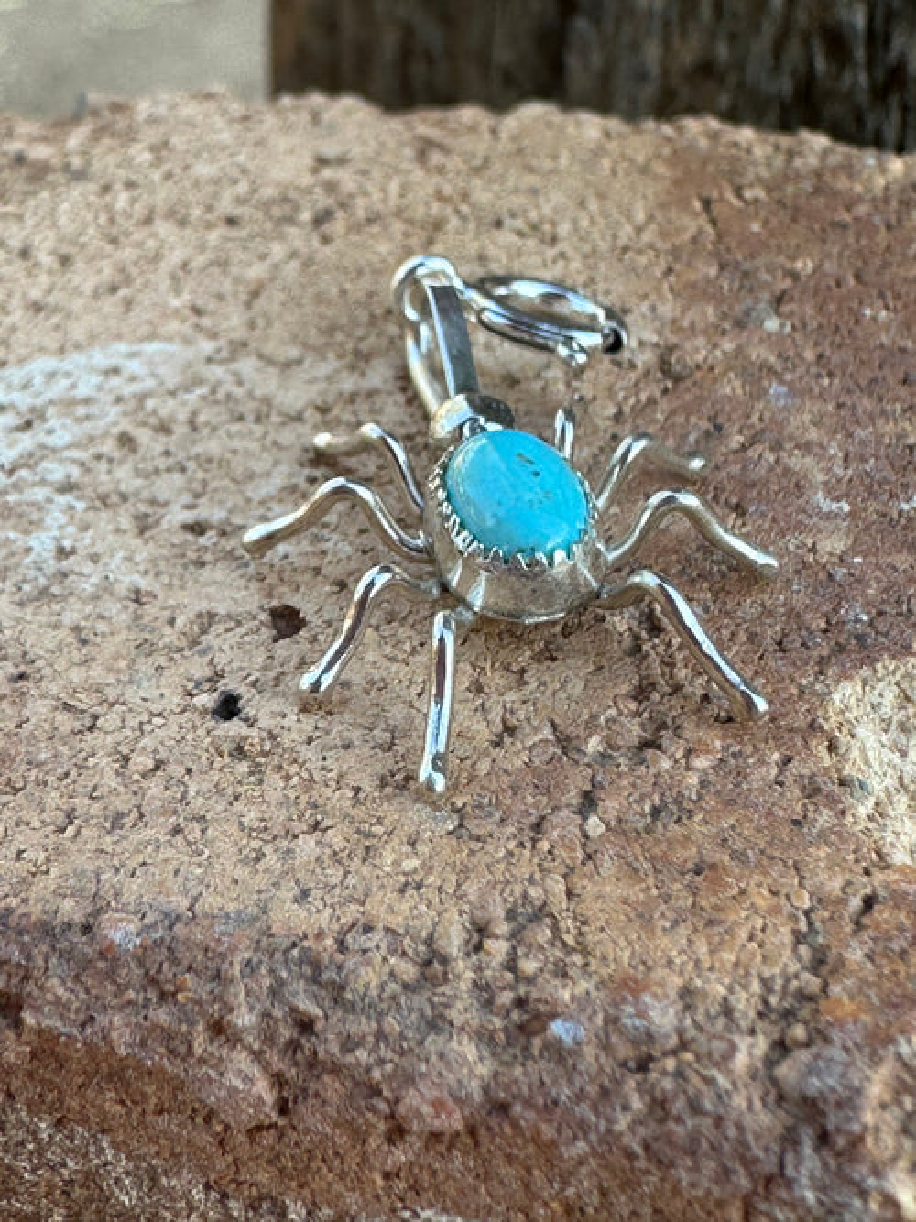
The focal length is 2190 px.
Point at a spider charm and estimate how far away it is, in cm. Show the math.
Pixel: (506, 495)
Opposite edges: (411, 261), (737, 715)
Apparent size = sqrt((737 - 411)^2 + (715 - 261)^2) = 559 px
True size: about 2.4 cm
Distance = focal length * true size / apparent size = 2190 * 2.4 / 559 = 9.4 cm
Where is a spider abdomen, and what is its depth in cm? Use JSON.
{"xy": [513, 526], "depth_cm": 9.3}
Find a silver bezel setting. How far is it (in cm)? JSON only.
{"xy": [510, 570], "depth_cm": 9.3}
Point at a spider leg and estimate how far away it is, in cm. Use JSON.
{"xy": [440, 697], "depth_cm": 9.0}
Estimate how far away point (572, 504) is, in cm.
9.4
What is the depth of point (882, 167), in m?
0.115
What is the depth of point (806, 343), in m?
0.107
